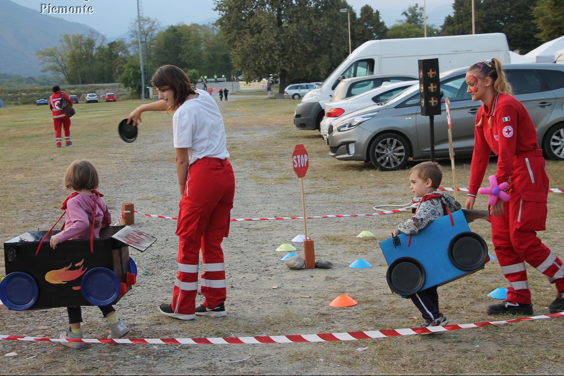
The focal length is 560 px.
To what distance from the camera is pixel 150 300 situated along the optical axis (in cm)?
499

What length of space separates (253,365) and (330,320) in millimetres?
956

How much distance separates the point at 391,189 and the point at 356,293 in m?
5.00

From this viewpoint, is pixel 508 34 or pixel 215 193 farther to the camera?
pixel 508 34

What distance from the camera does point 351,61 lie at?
62.7 ft

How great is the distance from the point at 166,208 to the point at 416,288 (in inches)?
235

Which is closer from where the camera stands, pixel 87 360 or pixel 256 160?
pixel 87 360

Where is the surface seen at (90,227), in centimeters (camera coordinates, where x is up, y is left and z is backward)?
(-29, 140, -406)

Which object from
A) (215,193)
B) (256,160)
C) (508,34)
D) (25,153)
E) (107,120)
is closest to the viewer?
(215,193)

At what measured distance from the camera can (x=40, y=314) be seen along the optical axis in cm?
472

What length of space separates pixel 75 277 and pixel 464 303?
10.0 ft

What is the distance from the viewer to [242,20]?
60883 mm

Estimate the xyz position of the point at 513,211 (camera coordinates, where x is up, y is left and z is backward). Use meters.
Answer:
(-0.16, -1.65, -4.03)

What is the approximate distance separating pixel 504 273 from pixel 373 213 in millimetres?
3734

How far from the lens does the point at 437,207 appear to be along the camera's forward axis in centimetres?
398

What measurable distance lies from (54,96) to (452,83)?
43.1 ft

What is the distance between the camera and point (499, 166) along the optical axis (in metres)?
4.04

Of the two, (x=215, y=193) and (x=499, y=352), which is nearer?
(x=499, y=352)

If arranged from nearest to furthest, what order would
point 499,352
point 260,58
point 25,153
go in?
point 499,352 → point 25,153 → point 260,58

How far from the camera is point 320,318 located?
4.46 metres

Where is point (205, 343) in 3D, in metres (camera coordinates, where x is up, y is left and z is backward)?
(-1.10, 0.54, -3.97)

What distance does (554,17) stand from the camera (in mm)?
47695

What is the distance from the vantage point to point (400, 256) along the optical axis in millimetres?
3966
